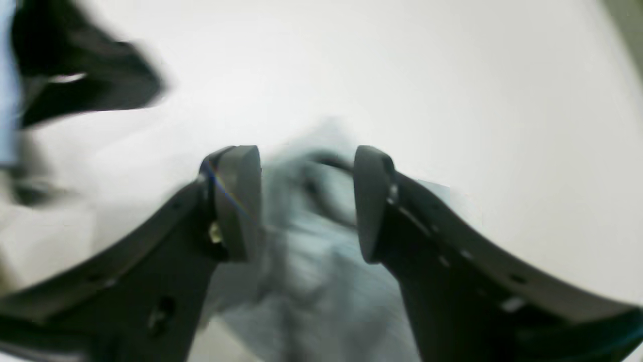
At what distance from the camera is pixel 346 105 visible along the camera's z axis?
25.5cm

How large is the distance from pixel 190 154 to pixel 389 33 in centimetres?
21.6

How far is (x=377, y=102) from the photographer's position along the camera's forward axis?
0.26 metres

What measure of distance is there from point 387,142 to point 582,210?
0.27 meters

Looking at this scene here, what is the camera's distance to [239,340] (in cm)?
22.5

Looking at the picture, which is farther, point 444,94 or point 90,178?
point 444,94

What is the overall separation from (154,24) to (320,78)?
0.14 meters

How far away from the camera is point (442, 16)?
285 millimetres

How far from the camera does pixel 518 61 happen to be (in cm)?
30.8

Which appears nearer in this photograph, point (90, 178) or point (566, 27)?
point (90, 178)

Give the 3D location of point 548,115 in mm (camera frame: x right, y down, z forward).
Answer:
(261, -76, 316)

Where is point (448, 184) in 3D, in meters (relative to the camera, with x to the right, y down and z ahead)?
(0.128, 0.003, 0.279)

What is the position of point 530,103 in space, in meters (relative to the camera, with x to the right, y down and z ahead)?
(0.236, -0.088, 0.310)

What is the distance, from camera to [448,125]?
0.924 ft

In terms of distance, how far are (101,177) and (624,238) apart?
0.57 metres

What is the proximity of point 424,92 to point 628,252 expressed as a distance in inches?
13.65

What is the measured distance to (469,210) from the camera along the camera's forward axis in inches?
11.17

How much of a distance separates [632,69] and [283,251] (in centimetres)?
51.0

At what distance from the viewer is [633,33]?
36.2cm

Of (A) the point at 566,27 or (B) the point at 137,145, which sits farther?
(A) the point at 566,27

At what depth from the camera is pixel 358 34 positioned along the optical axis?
26.1 centimetres
